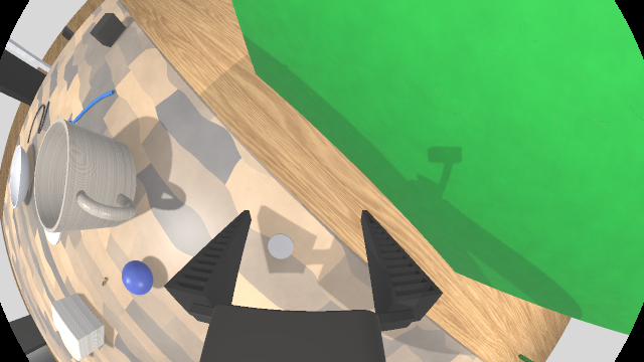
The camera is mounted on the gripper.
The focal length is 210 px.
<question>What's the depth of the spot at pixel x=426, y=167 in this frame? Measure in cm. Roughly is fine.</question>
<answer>Roughly 52 cm from the viewpoint.</answer>
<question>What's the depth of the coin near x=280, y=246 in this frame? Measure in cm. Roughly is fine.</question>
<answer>Roughly 16 cm from the viewpoint.</answer>
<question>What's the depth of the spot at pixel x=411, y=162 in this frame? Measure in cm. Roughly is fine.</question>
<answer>Roughly 56 cm from the viewpoint.</answer>
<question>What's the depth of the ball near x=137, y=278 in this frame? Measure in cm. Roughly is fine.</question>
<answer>Roughly 12 cm from the viewpoint.</answer>
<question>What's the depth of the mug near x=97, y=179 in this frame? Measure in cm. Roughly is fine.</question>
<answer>Roughly 10 cm from the viewpoint.</answer>
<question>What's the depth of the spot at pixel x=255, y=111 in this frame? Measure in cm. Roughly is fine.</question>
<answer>Roughly 96 cm from the viewpoint.</answer>
